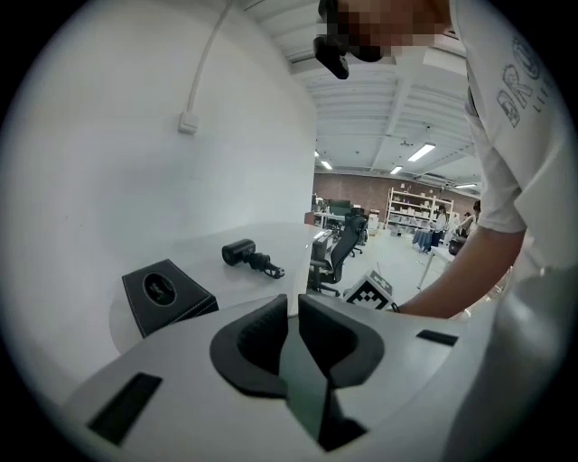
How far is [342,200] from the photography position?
3.74 m

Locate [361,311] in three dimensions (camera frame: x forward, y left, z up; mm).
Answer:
(73, -46, -53)

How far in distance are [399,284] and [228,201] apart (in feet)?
9.34

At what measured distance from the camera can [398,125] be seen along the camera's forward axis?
6.006ft

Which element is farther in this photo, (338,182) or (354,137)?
(338,182)

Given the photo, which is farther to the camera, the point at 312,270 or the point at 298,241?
the point at 312,270

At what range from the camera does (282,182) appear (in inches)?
51.93

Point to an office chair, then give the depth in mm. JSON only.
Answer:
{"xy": [338, 254], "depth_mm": 1594}

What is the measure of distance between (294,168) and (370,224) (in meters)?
4.42

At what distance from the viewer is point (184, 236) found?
1.903 feet

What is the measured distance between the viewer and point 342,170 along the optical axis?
5.02m

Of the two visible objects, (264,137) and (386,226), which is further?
(386,226)

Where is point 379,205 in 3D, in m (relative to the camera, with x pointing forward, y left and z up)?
(4.746, -3.556, 0.922)

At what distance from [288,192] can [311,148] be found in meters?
0.94

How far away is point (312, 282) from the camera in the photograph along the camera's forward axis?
4.830 feet

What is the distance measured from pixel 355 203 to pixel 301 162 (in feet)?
13.80

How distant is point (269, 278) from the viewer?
1.314 ft

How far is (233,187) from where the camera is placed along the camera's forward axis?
80.7 cm
